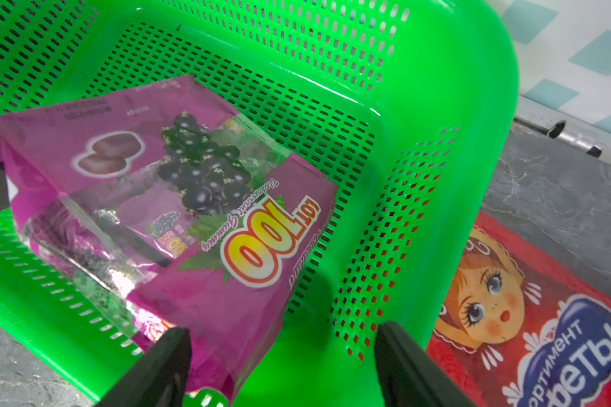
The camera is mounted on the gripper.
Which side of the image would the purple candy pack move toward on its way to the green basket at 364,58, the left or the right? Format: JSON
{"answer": "right"}

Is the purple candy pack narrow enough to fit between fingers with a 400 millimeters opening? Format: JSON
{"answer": true}

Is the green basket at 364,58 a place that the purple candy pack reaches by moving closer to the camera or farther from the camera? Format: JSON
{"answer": "farther"}

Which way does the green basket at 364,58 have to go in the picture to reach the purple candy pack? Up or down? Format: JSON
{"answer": "down"}

